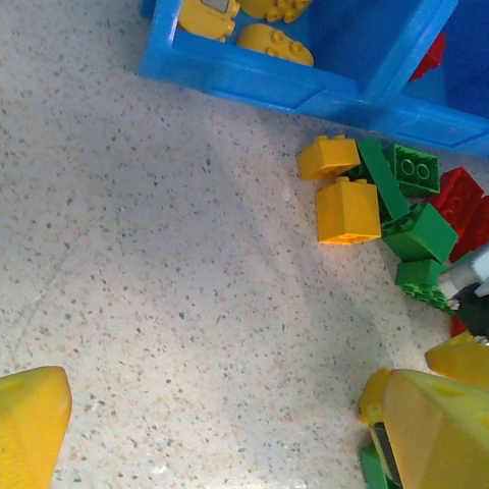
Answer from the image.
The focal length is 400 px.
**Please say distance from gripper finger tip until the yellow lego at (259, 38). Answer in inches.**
10.3 inches

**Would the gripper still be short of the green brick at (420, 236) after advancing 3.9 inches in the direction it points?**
Yep

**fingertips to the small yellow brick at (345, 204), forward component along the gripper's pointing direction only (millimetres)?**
188 millimetres

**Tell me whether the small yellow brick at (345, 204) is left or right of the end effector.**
Right

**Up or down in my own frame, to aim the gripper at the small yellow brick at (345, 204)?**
Down

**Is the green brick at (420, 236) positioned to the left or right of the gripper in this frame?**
Right

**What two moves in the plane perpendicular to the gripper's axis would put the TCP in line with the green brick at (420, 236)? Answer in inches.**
Right 5.7 inches / down 2.2 inches

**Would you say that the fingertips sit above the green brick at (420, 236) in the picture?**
Nope

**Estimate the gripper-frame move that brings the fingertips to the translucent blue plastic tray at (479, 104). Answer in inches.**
Right 8.6 inches / up 1.0 inches / forward 11.6 inches

